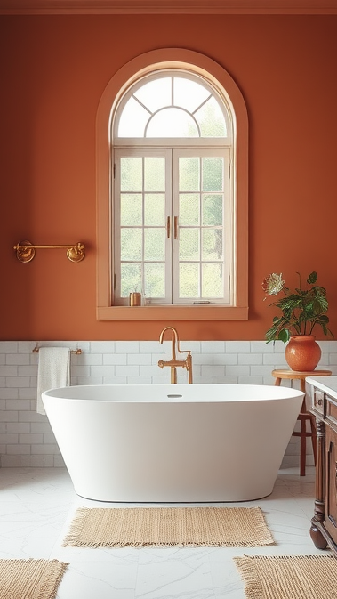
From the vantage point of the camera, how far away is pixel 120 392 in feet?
18.6

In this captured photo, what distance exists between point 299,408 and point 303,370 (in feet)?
2.25

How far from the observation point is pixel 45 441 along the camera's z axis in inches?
232

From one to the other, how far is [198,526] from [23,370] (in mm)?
2069

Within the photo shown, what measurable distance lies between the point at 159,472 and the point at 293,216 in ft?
7.15

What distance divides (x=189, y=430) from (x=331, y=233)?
2.02 m

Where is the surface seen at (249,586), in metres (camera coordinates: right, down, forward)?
(0.34, 1.21, 3.42)

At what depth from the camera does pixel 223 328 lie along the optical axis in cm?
592

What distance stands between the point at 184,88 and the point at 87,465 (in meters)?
2.86

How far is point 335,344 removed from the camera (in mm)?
5900

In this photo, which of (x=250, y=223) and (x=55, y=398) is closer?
(x=55, y=398)

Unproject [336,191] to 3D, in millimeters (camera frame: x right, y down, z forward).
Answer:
(1191, -760, 5926)

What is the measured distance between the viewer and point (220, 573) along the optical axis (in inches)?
143

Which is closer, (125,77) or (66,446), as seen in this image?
(66,446)

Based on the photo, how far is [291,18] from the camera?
5931 millimetres

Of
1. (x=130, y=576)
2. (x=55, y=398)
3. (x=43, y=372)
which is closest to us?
(x=130, y=576)

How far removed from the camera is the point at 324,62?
5.93 meters

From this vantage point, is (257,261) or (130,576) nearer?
(130,576)

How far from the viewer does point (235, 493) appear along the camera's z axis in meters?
4.87

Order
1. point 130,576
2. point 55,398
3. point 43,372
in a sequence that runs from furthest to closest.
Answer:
point 43,372 > point 55,398 > point 130,576

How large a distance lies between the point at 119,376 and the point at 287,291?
1.34 meters

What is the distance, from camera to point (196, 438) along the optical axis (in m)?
4.68

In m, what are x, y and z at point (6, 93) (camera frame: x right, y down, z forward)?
(-1.14, -1.44, 5.95)
